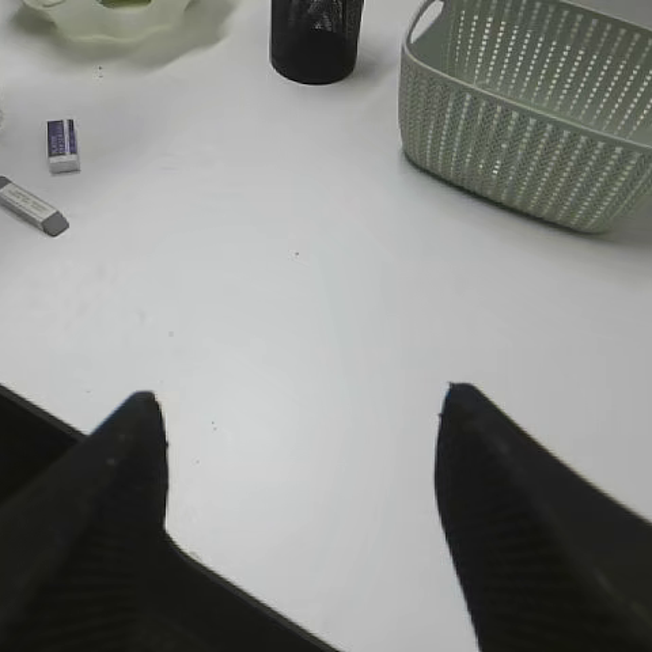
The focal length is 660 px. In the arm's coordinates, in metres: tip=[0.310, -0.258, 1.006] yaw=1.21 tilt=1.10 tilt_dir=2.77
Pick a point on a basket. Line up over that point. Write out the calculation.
Basket: pixel (489, 118)
Where the gripper would land: below the picture
Error right in the picture ≈ 0.129 m
Error up in the picture ≈ 0.305 m
Picture right, in the arm's axes = (cos(yaw), sin(yaw)) = (cos(1.21), sin(1.21)) = (0.353, 0.936)
Picture up, in the arm's axes = (-sin(yaw), cos(yaw)) = (-0.936, 0.353)
Move = error right × picture right + error up × picture up = 0.129 × (0.353, 0.936) + 0.305 × (-0.936, 0.353) = (-0.240, 0.228) m
Goal = tip + move = (0.310, -0.258) + (-0.240, 0.228) = (0.070, -0.030) m
Length of the move = √((-0.240)² + 0.228²) = 0.331 m
Lined up to begin with (within 0.02 m)? 0.331 ≥ 0.02, so no
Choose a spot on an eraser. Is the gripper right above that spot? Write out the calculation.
Eraser: pixel (63, 159)
Where the gripper would land: below the picture
Error right in the picture ≈ -0.162 m
Error up in the picture ≈ 0.328 m
Picture right, in the arm's axes = (cos(yaw), sin(yaw)) = (cos(1.21), sin(1.21)) = (0.353, 0.936)
Picture up, in the arm's axes = (-sin(yaw), cos(yaw)) = (-0.936, 0.353)
Move = error right × picture right + error up × picture up = -0.162 × (0.353, 0.936) + 0.328 × (-0.936, 0.353) = (-0.364, -0.036) m
Goal = tip + move = (0.310, -0.258) + (-0.364, -0.036) = (-0.054, -0.294) m
Length of the move = √((-0.364)² + (-0.036)²) = 0.366 m
Lined up (within 0.02 m)? 0.366 ≥ 0.02, so no
